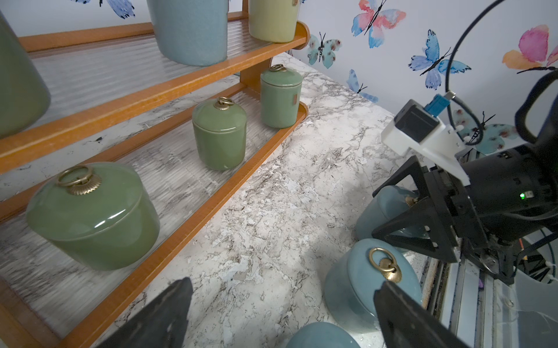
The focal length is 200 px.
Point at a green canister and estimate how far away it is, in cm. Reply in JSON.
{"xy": [91, 212], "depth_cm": 15.3}
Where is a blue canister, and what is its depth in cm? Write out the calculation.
Pixel: (189, 22)
Opposite edges: (155, 33), (227, 33)
Size in the image = 227 - 155 = 72 px
Physical size ≈ 7.3 cm
Depth = focal length · physical size / size in the image = 200 · 7.3 / 72 = 20.3 cm
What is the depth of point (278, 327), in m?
0.212
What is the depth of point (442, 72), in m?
0.553
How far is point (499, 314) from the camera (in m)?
0.266
